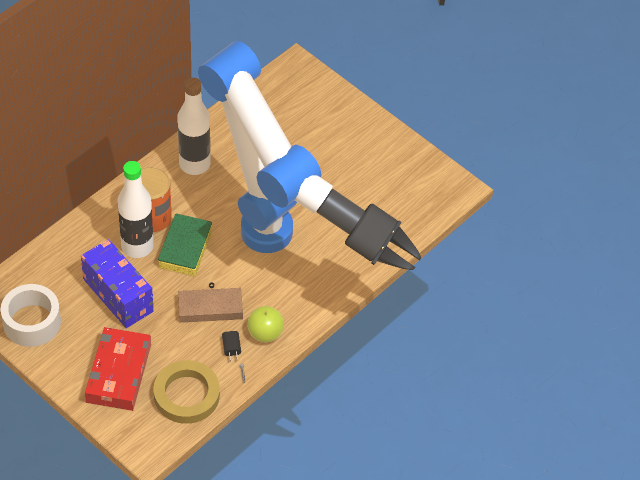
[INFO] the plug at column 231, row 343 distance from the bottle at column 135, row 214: 0.29 m.
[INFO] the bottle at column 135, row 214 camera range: 3.36 m.
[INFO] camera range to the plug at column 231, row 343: 3.34 m.
